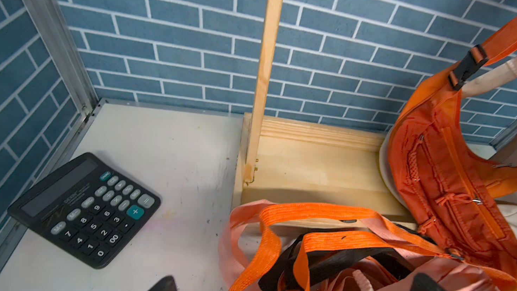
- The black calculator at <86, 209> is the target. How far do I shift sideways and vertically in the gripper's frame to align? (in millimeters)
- It's 302 mm left and 148 mm down in the gripper's frame.
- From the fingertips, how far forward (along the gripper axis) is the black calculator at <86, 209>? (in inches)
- Roughly 8.1 in.
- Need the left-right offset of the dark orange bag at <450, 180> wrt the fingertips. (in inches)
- Just about 11.3 in right.
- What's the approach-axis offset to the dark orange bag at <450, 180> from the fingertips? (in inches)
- Estimated 11.7 in.
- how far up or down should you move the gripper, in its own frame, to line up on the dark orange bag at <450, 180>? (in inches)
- The up/down move of the end effector in its own frame that lines it up with the dark orange bag at <450, 180> is 6.5 in down.
